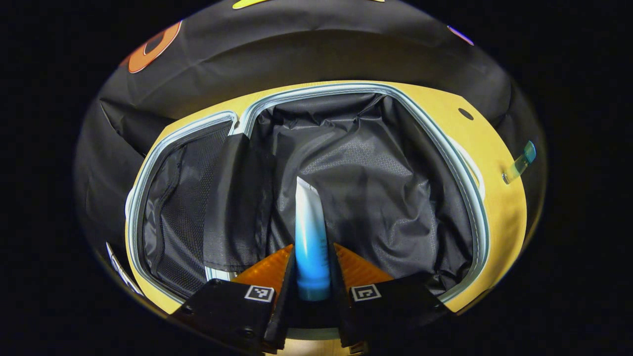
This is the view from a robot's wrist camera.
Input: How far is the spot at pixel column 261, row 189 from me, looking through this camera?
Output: About 6.0 inches.
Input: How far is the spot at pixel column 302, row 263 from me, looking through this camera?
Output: About 4.2 inches.
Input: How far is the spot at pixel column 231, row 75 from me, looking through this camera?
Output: About 10.1 inches.
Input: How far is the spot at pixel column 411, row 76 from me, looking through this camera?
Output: About 10.8 inches.
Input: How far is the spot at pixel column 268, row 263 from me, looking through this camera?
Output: About 3.9 inches.
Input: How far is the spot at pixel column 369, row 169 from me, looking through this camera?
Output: About 7.2 inches.
